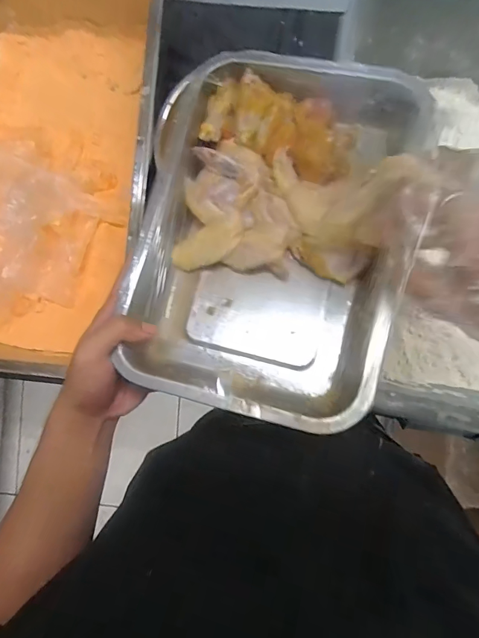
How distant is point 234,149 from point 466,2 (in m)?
0.347

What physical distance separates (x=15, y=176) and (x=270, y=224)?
399 mm

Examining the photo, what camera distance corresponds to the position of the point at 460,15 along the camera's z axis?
474mm

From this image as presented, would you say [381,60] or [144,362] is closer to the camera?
[144,362]

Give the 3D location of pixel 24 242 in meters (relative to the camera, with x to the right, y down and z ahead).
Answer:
(-0.284, -0.102, 0.537)

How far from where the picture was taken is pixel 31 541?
33.7cm

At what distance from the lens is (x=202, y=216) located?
0.371m

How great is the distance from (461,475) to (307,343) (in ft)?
2.195

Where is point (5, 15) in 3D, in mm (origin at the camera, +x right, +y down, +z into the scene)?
(-360, -467, 625)

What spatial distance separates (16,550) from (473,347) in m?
0.542

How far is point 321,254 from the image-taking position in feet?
1.168

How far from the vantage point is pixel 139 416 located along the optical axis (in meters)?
0.558

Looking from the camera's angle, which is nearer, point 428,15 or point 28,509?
point 28,509

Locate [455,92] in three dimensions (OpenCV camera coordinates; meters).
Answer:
(0.292, -0.306, 0.549)

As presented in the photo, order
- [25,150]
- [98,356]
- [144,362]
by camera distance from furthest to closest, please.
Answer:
1. [25,150]
2. [144,362]
3. [98,356]

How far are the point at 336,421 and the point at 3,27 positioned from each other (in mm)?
764

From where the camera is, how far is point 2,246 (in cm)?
52.5

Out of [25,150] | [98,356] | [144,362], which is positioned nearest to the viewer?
[98,356]

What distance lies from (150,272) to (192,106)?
159 mm

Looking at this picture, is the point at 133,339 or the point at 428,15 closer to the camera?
the point at 133,339

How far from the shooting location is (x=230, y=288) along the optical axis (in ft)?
1.227

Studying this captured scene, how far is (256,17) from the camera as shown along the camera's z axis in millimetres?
607

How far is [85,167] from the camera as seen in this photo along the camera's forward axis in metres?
0.617
